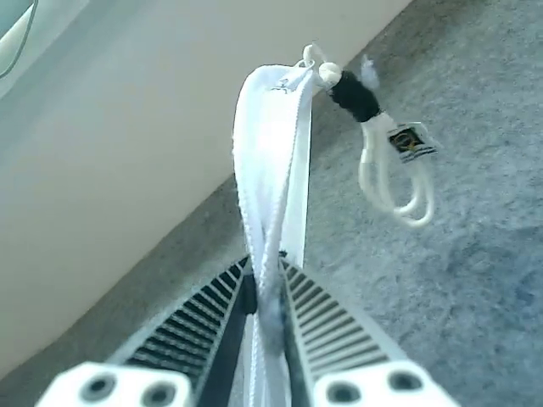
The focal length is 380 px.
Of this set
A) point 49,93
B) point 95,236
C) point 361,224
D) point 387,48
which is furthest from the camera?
point 95,236

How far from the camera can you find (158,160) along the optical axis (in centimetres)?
47.1

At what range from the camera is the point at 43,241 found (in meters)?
0.475

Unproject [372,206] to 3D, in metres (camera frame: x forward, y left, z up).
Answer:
(0.328, -0.086, -0.003)

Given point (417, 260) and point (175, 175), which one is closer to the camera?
point (417, 260)

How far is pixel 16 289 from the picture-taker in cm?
49.4

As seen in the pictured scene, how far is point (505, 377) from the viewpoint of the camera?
203 millimetres

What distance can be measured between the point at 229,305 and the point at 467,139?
0.904ft

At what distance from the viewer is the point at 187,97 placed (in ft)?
1.461

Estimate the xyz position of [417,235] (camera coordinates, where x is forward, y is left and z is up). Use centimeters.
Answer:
(28.5, -10.8, -2.4)

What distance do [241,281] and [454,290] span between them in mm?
183

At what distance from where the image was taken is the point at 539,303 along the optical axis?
21.3 cm

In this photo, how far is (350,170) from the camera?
371mm

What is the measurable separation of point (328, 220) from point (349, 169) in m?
0.058

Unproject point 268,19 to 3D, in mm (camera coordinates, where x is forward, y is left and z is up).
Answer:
(433, 4, 207)

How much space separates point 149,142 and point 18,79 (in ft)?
0.462

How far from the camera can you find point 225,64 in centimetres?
44.2

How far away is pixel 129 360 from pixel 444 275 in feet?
0.742

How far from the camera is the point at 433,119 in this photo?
343mm

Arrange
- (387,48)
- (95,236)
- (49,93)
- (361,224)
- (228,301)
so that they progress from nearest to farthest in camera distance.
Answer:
(228,301) → (361,224) → (49,93) → (387,48) → (95,236)

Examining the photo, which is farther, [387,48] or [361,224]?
[387,48]

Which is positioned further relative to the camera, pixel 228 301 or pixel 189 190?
pixel 189 190
